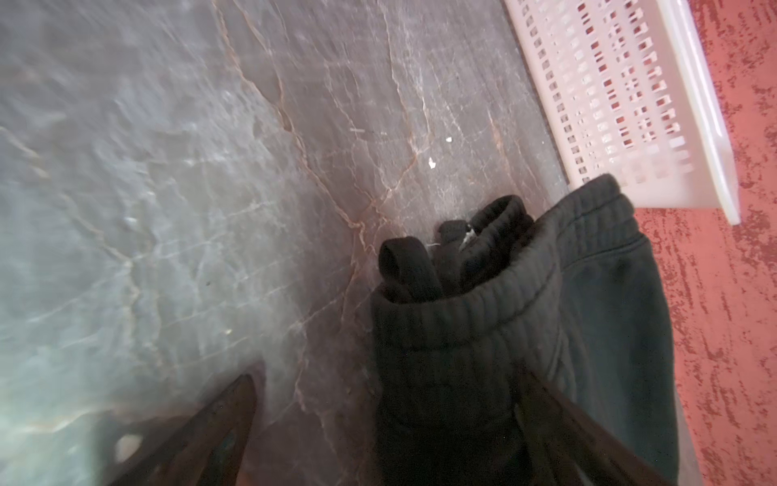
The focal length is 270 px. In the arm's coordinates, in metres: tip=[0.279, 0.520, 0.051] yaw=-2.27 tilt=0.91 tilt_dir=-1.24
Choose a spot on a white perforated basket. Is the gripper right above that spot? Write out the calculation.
White perforated basket: at (613, 56)
Going straight down, the gripper lands at: (337, 375)
Gap right in the image ≈ 0.197 m
Gap up in the image ≈ 0.214 m
Image right, in the arm's axes = (cos(yaw), sin(yaw)) = (cos(-2.27), sin(-2.27)) = (-0.644, -0.765)
Image up, in the arm's axes = (-sin(yaw), cos(yaw)) = (0.765, -0.644)
Move = gap right · image right + gap up · image up = 0.197 · (-0.644, -0.765) + 0.214 · (0.765, -0.644) = (0.037, -0.289) m
New position = tip + move = (0.279, 0.520) + (0.037, -0.289) = (0.316, 0.231) m
Distance to move = √(0.037² + (-0.289)²) = 0.291 m
Lined up (within 0.02 m)? 0.291 ≥ 0.02, so no
